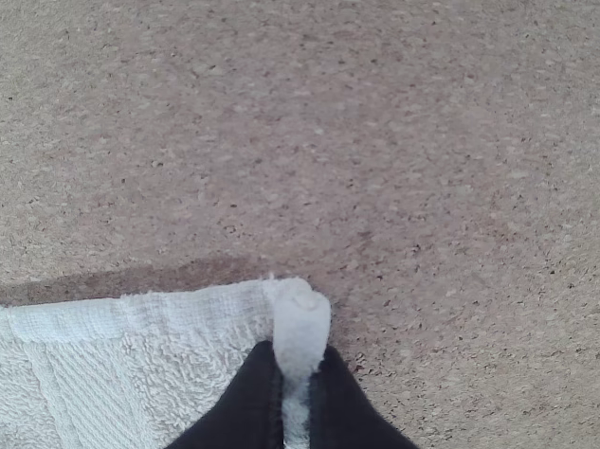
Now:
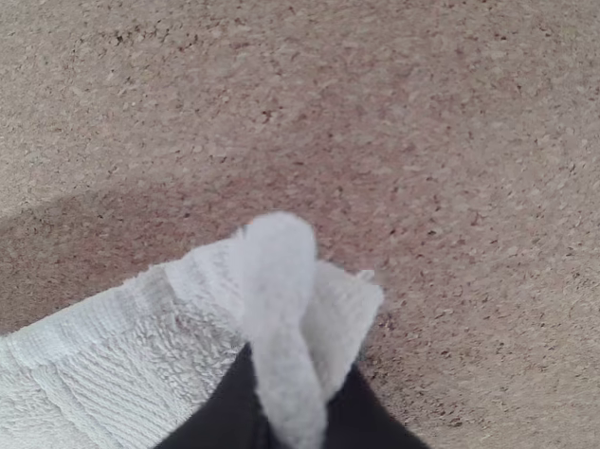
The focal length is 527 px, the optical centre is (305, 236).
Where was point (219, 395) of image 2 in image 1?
on the gripper
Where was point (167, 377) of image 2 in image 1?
moved
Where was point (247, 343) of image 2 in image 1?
moved
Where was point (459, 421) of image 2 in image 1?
out of view
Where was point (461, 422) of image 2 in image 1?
out of view
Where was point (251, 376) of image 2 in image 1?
on the gripper
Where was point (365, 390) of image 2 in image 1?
on the gripper
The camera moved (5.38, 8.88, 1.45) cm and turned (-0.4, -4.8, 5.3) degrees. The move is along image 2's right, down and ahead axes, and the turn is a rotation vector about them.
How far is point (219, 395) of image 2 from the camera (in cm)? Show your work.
Same point in image 1: it moves with the camera, so can't triangulate
Depth ≈ 6.8 cm
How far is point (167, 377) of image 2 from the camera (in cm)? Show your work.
Same point in image 1: it moved, so can't triangulate
Depth ≈ 10.8 cm
